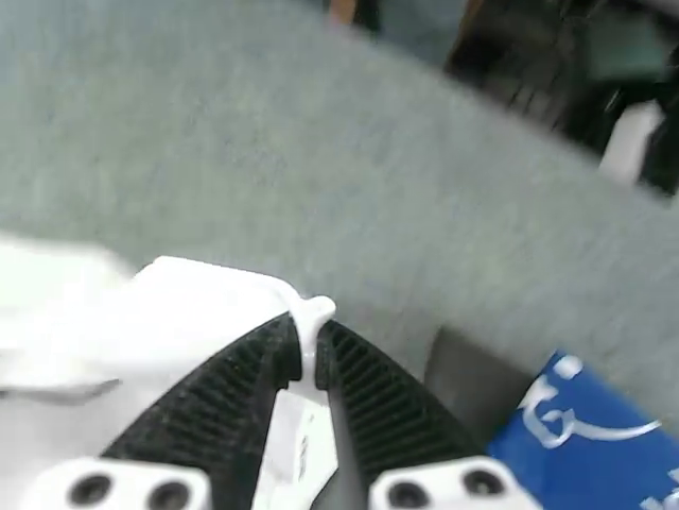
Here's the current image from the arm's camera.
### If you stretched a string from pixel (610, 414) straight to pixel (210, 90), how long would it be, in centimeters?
31.4

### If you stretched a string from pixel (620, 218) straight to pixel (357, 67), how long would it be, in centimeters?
22.1

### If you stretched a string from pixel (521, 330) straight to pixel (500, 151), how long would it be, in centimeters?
12.9

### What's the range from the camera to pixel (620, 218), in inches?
13.9

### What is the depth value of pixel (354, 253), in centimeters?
31.8

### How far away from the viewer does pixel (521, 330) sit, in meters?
0.320

